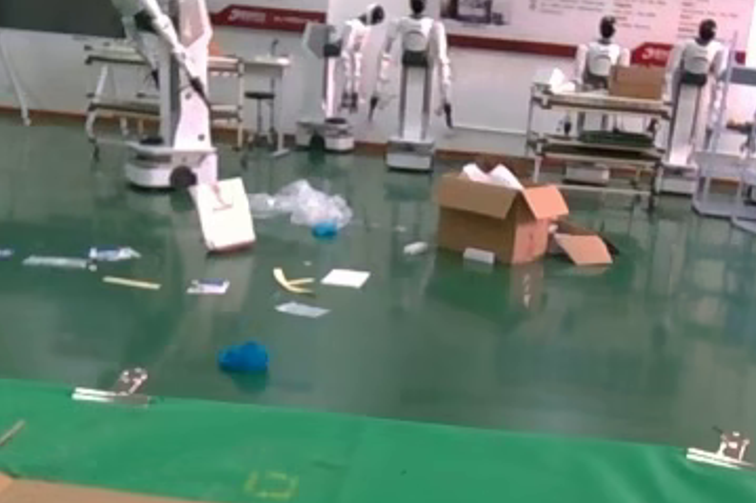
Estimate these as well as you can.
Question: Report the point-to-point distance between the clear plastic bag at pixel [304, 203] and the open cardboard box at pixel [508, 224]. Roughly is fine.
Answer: 1332 mm

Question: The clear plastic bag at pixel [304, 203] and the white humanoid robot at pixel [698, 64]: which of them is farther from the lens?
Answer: The white humanoid robot

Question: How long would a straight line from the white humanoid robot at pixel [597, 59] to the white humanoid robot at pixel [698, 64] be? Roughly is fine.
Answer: 811 mm

